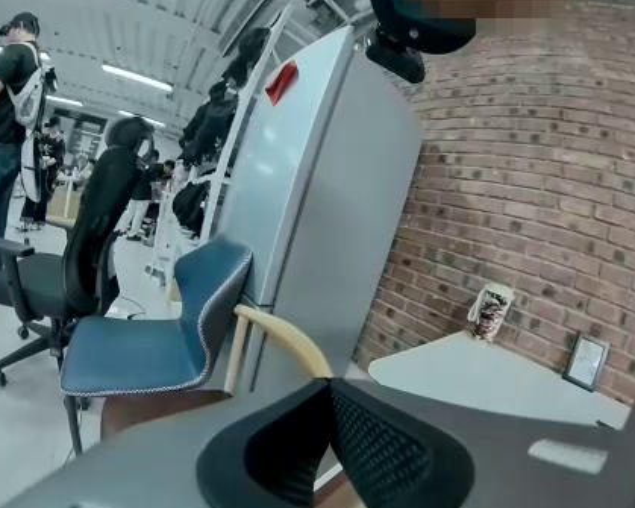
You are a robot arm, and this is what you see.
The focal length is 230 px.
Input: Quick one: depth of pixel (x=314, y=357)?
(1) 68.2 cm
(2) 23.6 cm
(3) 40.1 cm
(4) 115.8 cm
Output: 3
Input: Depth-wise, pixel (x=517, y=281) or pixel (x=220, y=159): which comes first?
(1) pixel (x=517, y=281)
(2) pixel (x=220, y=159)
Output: 1
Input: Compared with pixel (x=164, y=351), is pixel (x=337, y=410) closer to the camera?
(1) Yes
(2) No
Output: 1
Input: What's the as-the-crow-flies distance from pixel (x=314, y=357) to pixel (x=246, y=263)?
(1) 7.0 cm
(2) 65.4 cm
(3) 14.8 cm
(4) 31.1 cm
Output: 4
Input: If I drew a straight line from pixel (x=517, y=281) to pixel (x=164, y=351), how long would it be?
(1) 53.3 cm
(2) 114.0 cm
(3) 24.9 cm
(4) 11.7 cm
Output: 2
